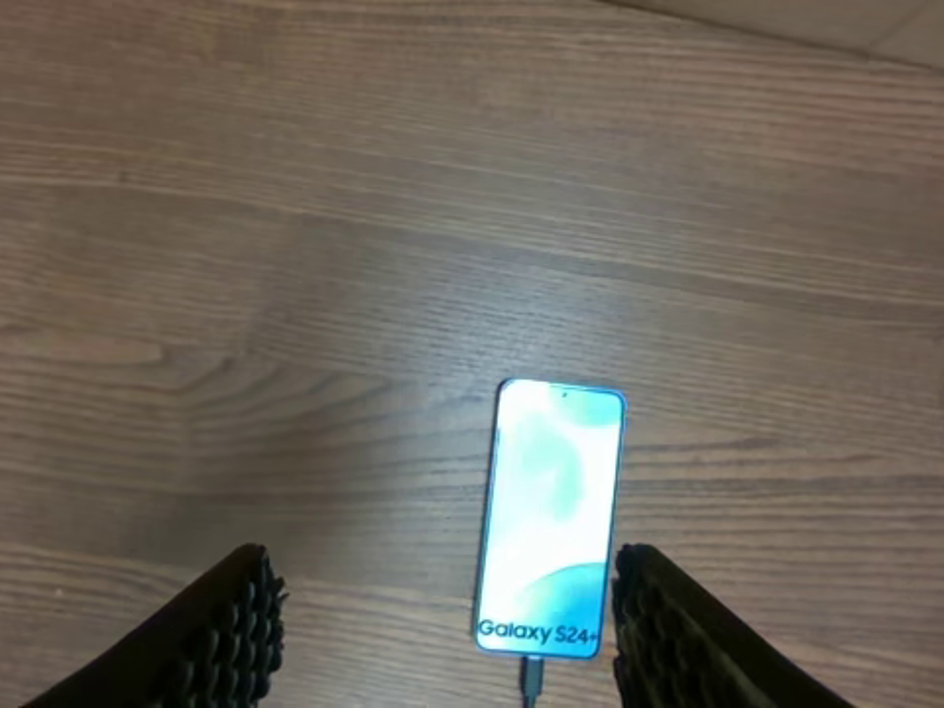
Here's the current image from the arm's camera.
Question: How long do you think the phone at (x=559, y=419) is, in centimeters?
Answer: Roughly 15.8 cm at its longest.

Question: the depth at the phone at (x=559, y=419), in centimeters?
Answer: The depth is 37.8 cm.

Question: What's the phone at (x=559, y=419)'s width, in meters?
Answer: 0.075 m, roughly.

